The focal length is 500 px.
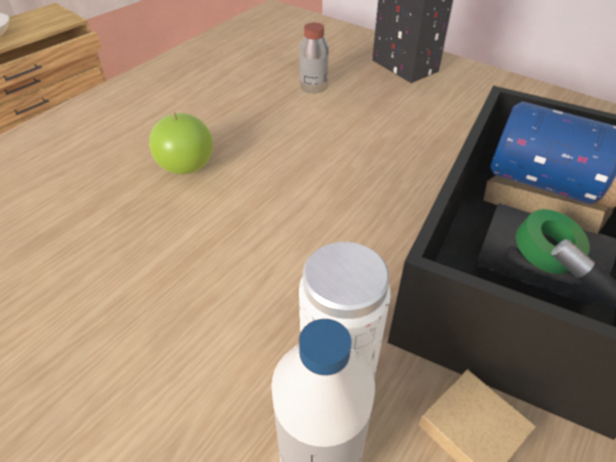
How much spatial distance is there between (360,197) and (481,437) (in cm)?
31.3

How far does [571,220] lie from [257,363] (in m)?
0.315

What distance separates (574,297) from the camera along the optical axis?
1.583 feet

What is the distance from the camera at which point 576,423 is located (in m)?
0.419

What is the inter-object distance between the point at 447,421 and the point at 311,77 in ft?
1.792

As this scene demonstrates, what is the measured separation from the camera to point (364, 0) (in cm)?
115.5

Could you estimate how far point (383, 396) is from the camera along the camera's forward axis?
17.23 inches

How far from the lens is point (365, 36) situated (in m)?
0.928

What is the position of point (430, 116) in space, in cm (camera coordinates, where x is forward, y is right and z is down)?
(74.1, 18.3, -17.0)

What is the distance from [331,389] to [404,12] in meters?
0.643

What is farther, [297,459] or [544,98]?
[544,98]

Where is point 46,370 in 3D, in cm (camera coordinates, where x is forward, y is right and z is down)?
(45.6, -24.0, 12.8)

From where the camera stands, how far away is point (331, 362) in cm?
27.1

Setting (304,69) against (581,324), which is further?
(304,69)

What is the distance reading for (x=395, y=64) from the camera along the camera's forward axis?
0.819 metres

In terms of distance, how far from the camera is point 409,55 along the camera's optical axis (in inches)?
30.82
